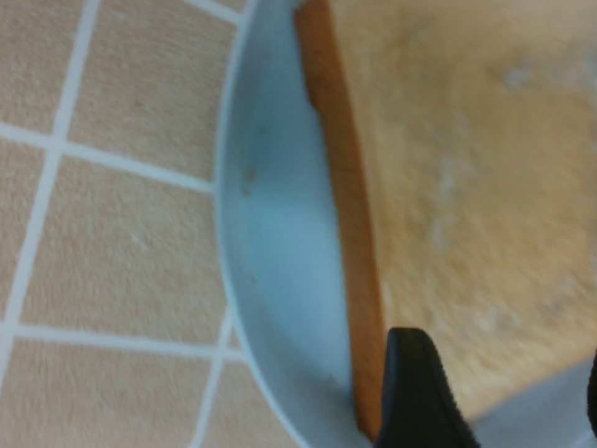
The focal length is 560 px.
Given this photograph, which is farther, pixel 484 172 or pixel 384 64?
pixel 484 172

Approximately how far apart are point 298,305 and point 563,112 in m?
0.091

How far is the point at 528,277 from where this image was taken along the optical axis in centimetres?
16.2

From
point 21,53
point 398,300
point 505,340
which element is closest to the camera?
point 21,53

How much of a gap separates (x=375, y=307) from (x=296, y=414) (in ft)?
0.105

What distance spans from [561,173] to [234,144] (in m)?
0.096

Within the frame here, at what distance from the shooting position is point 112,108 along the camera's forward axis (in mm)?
122

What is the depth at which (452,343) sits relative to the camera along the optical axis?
15.0cm

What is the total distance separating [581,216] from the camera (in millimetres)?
169

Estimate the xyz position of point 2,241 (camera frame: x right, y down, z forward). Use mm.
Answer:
(-60, 4, 114)

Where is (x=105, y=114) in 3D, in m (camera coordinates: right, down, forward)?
(-0.041, -0.023, 0.121)

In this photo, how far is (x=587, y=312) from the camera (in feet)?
0.579

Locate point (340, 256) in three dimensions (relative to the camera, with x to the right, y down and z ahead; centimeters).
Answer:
(1.1, 0.9, 15.0)

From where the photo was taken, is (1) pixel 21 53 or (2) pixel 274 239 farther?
(2) pixel 274 239

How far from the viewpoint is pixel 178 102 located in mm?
128

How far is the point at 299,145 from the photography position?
140 millimetres

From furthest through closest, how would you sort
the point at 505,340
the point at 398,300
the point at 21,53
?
the point at 505,340, the point at 398,300, the point at 21,53

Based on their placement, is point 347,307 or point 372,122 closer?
point 372,122

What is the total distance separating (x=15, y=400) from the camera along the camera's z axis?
0.390 ft

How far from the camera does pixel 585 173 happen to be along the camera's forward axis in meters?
0.167

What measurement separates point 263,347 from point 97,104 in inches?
2.57

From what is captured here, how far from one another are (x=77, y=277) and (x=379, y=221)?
6.9cm
